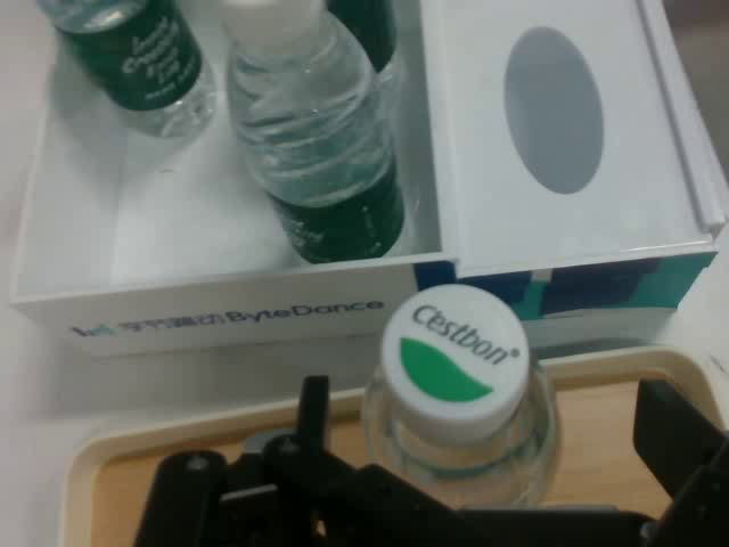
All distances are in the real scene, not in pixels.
Kindly provide the distance between the point at (656,35) and the point at (666,125). 1.7 inches.
Check whether the distance from the camera to the point at (681,300) exceeds 30 inches. Nope.
Identify the one closer to the camera: the point at (299,381) or the point at (484,254). The point at (484,254).
Estimate depth: the point at (426,30). 12.9 inches.
How far back from the lens is the point at (666,125)? 11.6 inches.
Distance from camera: which is greater, the point at (656,35) or the point at (254,55)? The point at (656,35).
